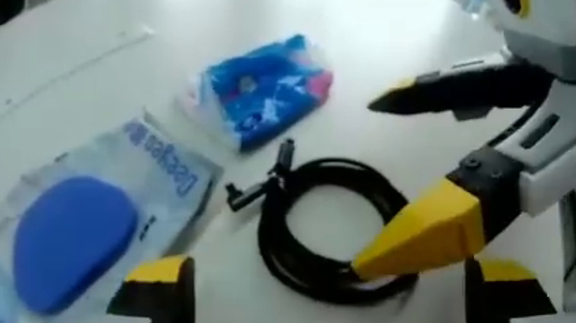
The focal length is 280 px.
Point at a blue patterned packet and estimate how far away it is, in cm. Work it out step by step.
Position in the image: (262, 88)
Edge pixels: (236, 56), (283, 131)
Size in the image = √((283 − 236)² + (131 − 56)²) = 89 px
Physical size ≈ 7.4 cm
Distance from the camera = focal length × physical size ÷ size in the image = 280 × 7.4 ÷ 89 = 23.3 cm
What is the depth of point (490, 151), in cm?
9.8
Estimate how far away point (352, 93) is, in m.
0.299
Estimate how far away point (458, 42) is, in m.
0.604
